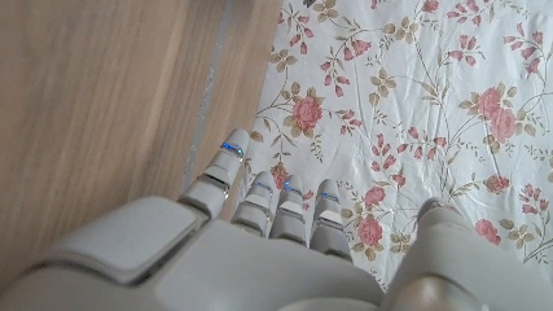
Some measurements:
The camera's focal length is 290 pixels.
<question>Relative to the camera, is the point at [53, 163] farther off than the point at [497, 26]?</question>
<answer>no</answer>
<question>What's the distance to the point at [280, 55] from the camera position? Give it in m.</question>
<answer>0.574</answer>
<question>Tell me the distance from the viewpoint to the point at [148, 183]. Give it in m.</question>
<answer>0.213</answer>
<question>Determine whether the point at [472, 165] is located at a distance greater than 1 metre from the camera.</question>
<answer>no</answer>
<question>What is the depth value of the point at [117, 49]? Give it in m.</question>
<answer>0.157</answer>
